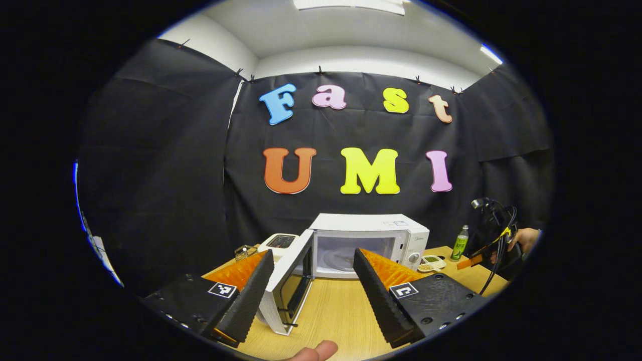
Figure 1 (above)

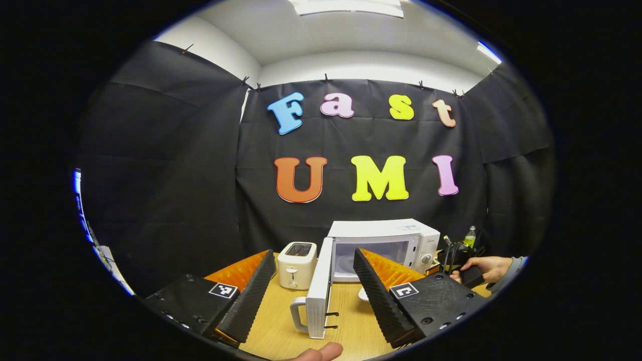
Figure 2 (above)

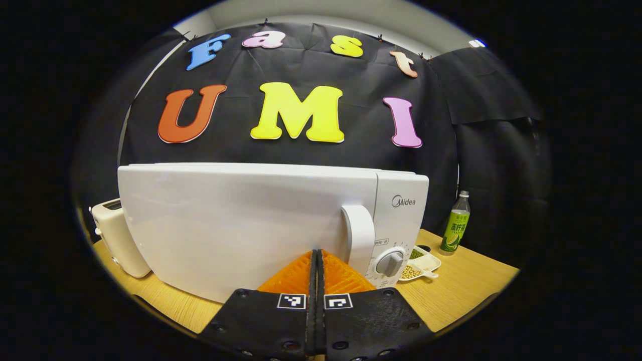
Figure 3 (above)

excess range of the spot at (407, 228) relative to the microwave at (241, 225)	2.8 centimeters
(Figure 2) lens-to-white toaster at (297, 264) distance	43.4 centimeters
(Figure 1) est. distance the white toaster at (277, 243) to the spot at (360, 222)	30.6 centimeters
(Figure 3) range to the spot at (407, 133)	58.6 centimeters
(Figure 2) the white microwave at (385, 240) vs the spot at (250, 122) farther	the spot at (250, 122)
